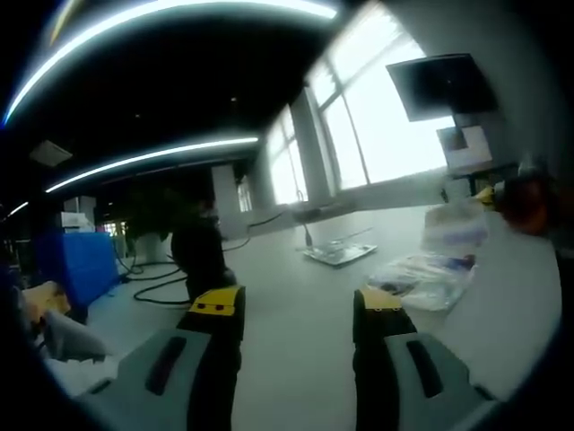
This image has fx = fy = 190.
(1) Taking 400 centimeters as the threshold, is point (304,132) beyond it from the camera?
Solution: nope
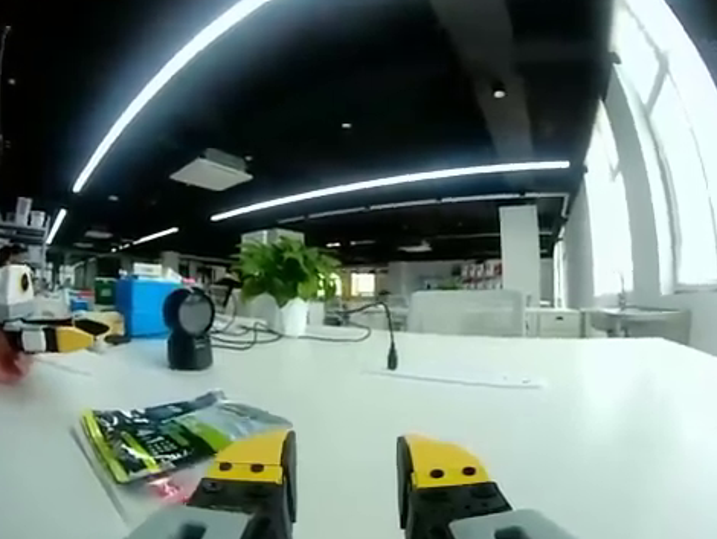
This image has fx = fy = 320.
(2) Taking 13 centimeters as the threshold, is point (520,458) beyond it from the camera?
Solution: yep
